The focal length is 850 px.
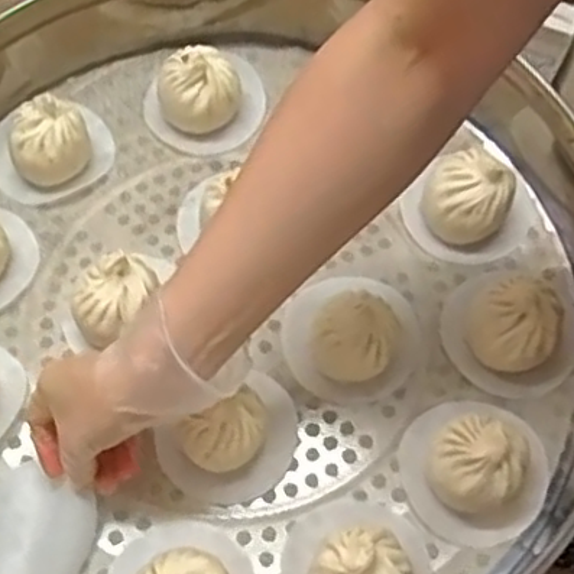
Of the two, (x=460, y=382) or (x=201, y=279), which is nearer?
(x=201, y=279)

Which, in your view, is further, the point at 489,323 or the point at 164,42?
the point at 164,42

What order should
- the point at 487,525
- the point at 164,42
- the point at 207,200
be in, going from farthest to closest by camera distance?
1. the point at 164,42
2. the point at 207,200
3. the point at 487,525

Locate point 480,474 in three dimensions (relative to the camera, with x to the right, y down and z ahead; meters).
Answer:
(0.116, 0.113, 0.512)

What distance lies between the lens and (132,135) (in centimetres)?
67.2

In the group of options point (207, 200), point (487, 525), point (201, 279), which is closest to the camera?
point (201, 279)

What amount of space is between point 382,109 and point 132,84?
34.8 cm

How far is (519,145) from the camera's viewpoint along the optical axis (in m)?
0.67

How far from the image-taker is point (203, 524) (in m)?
0.55

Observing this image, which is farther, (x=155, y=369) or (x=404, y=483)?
(x=404, y=483)

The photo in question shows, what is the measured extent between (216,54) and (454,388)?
11.98 inches

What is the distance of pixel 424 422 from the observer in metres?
0.57

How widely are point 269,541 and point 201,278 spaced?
0.20 m

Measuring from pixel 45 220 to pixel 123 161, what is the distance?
0.258ft

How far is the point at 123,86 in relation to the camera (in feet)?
2.30

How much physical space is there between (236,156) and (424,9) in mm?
298

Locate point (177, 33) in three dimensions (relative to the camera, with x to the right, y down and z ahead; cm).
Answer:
(-9.2, -21.0, 71.2)

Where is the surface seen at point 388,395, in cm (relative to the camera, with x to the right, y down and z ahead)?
(7.0, 7.5, 58.8)

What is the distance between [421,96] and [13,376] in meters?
0.34

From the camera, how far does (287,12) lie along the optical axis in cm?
72.7

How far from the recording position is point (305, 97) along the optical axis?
0.41 m

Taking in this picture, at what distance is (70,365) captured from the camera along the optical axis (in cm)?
48.8

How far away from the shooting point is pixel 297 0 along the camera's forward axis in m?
0.73
